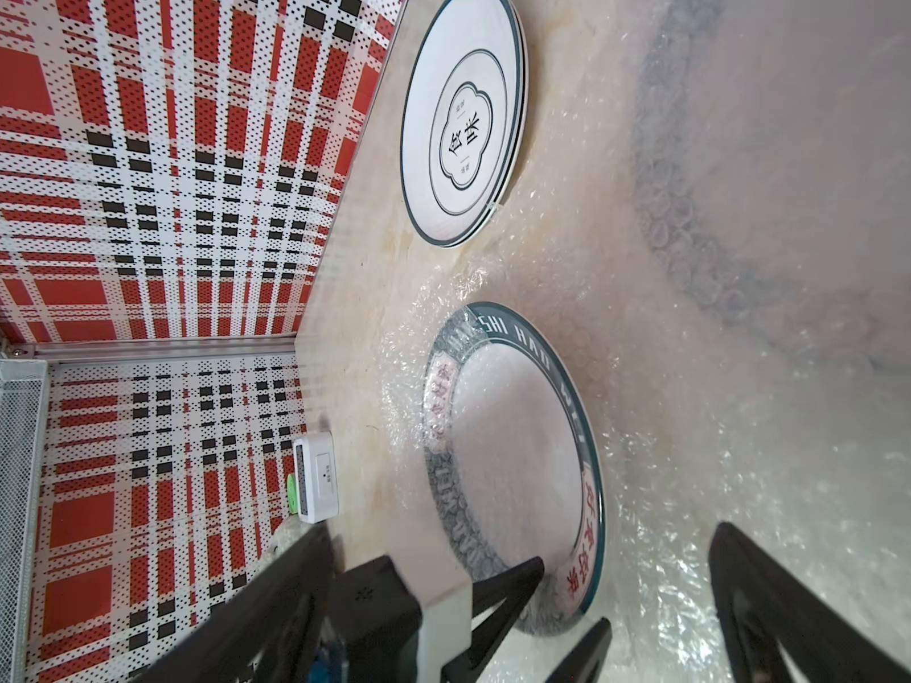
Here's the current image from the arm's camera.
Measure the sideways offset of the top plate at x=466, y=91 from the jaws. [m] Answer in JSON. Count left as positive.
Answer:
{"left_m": 0.039}
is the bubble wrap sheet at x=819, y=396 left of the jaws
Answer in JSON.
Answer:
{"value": false}
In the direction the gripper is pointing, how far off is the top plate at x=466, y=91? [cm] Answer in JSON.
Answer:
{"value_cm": 28.9}
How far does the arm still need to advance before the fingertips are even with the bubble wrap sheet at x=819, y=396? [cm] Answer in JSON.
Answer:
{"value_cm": 5.9}
